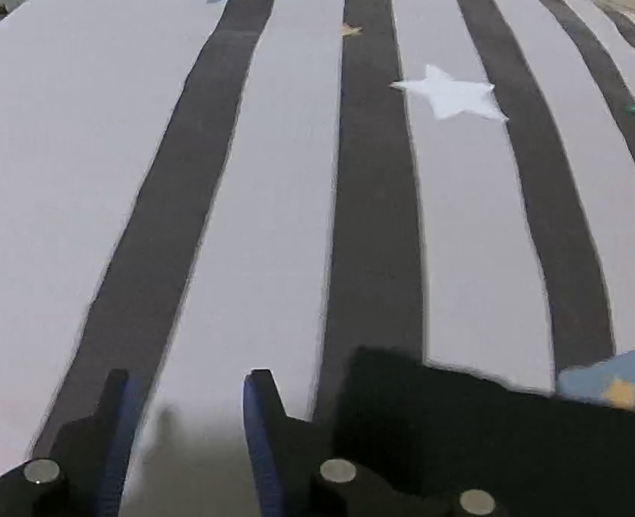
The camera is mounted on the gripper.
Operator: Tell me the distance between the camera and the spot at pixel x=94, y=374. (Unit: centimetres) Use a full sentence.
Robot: The spot at pixel x=94, y=374 has a depth from the camera of 19.7 cm.
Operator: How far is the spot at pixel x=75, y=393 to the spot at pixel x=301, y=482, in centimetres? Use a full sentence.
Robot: The straight-line distance between the spot at pixel x=75, y=393 and the spot at pixel x=301, y=482 is 15.0 cm.
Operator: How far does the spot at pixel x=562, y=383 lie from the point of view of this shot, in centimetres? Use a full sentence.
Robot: The spot at pixel x=562, y=383 appears at a camera distance of 21.0 cm.
